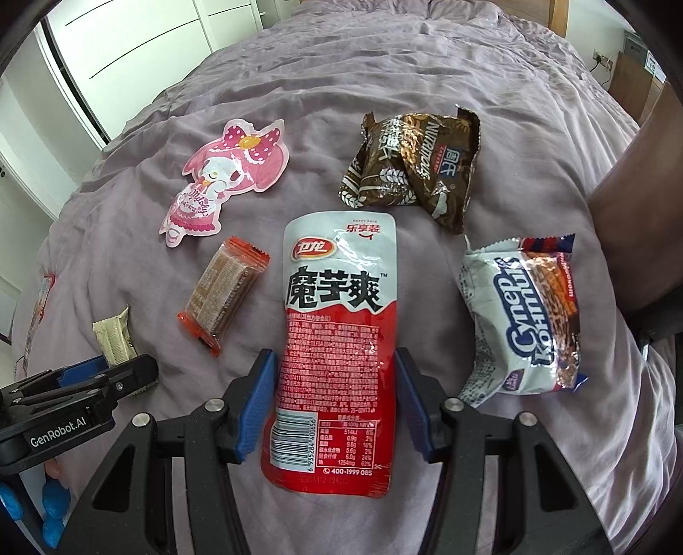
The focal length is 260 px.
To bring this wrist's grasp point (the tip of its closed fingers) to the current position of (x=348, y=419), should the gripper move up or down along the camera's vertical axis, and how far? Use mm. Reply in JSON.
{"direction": "down", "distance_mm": 18}

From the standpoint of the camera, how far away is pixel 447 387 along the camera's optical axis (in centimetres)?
10.1

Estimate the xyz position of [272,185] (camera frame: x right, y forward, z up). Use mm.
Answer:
(-39, 157, 65)

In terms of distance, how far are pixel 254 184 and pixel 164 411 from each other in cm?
15.3

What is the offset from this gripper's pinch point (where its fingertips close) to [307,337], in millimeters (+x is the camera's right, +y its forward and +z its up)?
(-13, -18, 14)

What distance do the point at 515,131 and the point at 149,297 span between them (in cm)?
30.3

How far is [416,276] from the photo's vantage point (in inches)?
4.80

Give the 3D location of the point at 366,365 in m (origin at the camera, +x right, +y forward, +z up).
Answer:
(0.013, 0.106, -0.033)

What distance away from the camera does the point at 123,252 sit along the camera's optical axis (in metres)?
0.16

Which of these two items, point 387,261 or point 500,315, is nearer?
point 500,315

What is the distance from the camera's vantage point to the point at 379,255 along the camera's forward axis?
0.12 metres

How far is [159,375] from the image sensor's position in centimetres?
12.4

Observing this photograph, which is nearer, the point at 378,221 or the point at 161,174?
the point at 378,221

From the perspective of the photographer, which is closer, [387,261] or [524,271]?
[524,271]

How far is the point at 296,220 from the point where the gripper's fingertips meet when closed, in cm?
7.7

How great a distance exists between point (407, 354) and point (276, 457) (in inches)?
2.92

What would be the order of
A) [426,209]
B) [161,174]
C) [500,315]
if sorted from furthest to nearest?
[161,174] > [426,209] > [500,315]

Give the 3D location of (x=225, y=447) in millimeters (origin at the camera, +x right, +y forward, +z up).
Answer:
(-32, 62, -48)

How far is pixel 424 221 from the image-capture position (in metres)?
0.14

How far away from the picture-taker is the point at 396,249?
12.8cm

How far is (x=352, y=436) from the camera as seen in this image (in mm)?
96

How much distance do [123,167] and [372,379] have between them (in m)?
0.41

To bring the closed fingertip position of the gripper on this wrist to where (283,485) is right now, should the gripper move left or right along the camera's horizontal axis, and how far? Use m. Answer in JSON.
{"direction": "left", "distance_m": 0.024}

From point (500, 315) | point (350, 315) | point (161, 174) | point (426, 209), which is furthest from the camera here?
point (161, 174)

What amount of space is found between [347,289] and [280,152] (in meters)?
0.11

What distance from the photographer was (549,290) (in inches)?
3.31

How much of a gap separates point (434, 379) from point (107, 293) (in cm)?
22.5
